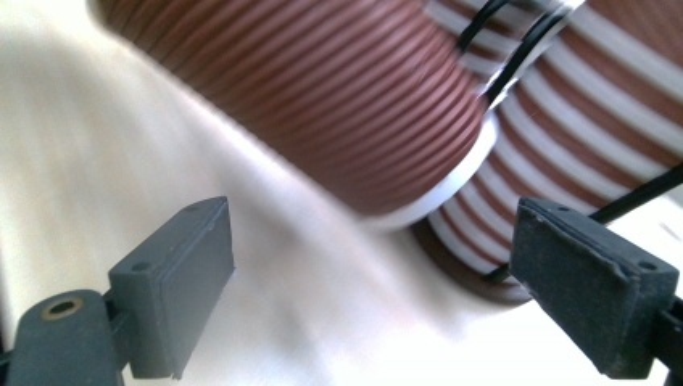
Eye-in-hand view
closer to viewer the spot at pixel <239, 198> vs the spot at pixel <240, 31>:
The spot at pixel <240, 31>
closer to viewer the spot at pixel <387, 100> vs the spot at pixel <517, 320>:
The spot at pixel <387, 100>
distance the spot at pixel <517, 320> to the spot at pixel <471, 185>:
0.083 m
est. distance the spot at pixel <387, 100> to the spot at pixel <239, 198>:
0.112 m
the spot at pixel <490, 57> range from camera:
0.193 m
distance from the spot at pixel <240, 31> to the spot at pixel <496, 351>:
0.183 m
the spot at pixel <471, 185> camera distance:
0.185 m
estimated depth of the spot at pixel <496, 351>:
0.176 m
